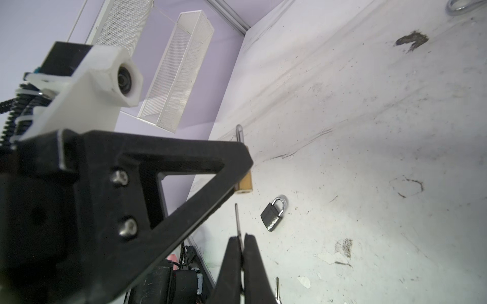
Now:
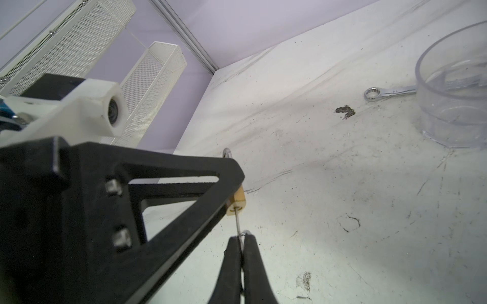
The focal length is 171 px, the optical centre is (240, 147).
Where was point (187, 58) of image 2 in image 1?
[216, 24]
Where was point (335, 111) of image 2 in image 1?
[396, 43]
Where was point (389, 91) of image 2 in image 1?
out of view
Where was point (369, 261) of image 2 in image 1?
[434, 233]
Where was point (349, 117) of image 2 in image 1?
[417, 48]
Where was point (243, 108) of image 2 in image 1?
[277, 66]
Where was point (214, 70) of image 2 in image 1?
[245, 30]
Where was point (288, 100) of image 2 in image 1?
[329, 45]
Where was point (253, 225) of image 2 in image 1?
[288, 190]
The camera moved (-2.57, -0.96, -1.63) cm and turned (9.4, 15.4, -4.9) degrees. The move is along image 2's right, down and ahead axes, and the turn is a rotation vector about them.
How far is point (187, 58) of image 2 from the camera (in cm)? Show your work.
Match in image 1: (216, 24)
Lens distortion: small, but non-square pixels can throw off triangulation
Estimated depth ≈ 69.1 cm
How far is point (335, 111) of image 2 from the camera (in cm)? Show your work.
Match in image 1: (396, 43)
Lens distortion: small, but non-square pixels can throw off triangulation
Estimated depth ≈ 30.1 cm
